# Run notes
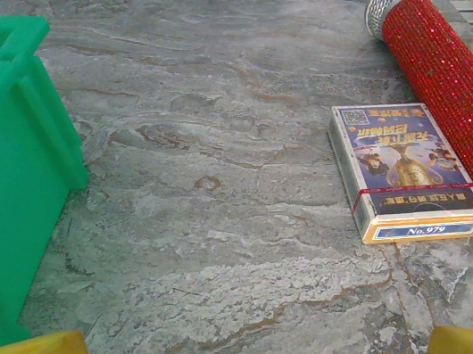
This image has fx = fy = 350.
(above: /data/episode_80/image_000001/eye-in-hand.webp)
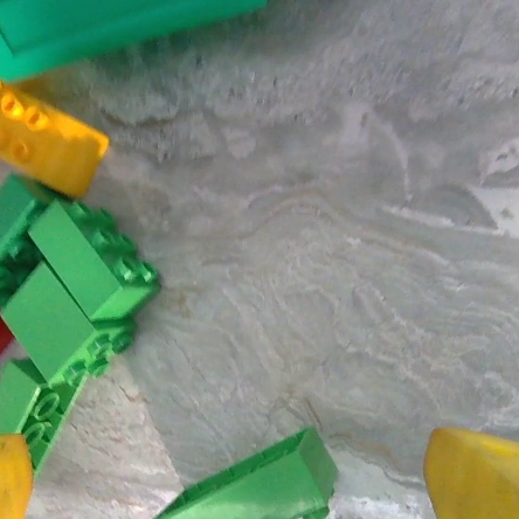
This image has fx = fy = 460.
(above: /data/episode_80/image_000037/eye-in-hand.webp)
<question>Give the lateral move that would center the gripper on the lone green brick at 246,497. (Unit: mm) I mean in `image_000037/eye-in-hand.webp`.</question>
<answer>7mm to the right</answer>
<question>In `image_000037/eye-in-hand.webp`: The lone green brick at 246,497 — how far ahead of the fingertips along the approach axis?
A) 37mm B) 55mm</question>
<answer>A)</answer>
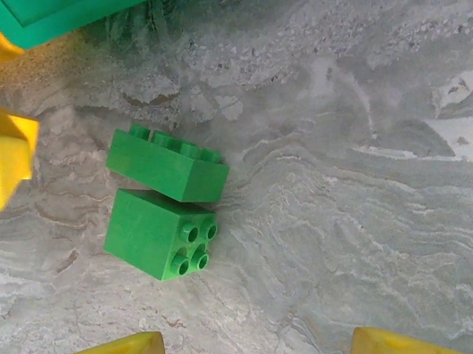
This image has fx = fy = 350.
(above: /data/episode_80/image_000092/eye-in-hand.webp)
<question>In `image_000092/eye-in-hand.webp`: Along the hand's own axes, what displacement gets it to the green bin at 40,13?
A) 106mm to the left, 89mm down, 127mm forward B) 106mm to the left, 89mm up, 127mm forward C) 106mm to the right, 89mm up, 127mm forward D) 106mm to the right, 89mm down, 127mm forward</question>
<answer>B)</answer>
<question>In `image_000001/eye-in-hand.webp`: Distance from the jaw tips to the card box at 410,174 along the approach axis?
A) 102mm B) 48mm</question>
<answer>A)</answer>
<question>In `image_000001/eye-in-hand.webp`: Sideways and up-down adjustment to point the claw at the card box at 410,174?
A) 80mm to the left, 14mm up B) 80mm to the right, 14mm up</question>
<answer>B)</answer>
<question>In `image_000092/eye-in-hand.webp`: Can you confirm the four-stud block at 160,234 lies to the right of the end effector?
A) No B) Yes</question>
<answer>A)</answer>
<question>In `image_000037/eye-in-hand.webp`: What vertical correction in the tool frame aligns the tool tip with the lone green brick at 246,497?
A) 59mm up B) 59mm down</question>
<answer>B)</answer>
